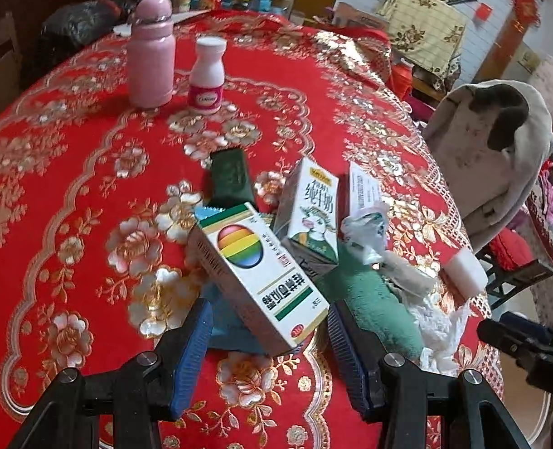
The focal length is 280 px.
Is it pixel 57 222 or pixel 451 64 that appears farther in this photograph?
pixel 451 64

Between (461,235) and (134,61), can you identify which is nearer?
(134,61)

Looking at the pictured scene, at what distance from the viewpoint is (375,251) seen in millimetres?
220

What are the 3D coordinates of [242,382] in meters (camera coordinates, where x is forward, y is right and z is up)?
(0.180, -0.024, -0.115)

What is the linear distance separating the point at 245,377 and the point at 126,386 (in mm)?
143

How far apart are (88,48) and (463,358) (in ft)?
3.10

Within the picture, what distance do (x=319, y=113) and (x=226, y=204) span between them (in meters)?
0.29

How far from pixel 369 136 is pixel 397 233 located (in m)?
0.21

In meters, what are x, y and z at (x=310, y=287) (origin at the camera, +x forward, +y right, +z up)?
(0.193, 0.024, -0.045)

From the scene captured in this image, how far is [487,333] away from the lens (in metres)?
0.15

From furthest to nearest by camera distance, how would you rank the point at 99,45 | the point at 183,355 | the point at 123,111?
the point at 99,45 > the point at 123,111 > the point at 183,355

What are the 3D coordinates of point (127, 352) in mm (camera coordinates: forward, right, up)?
(170, -110, -94)

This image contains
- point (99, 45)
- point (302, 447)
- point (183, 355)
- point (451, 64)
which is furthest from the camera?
point (451, 64)

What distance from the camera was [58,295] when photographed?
6.96 inches

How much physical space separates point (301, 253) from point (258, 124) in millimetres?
243

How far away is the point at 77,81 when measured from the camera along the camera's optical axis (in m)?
0.38

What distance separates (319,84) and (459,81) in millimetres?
2973

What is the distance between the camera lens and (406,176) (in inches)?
15.82

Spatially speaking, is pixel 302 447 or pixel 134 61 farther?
pixel 134 61

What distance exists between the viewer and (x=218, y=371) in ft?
0.59

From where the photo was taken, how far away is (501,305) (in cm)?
136.1

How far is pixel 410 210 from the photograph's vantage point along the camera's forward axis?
351 millimetres

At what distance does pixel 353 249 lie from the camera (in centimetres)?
21.9
